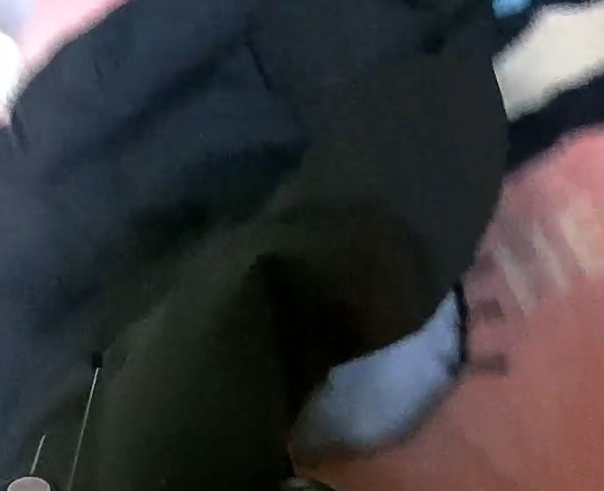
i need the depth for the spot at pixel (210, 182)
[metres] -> ~0.279 m
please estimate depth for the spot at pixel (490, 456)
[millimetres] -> ~156 mm
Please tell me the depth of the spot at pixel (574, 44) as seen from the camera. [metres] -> ~0.206 m
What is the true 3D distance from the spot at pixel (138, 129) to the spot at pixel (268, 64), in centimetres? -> ~8.3 cm
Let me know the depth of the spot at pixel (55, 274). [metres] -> ~0.290 m
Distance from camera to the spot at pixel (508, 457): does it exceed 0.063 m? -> Yes
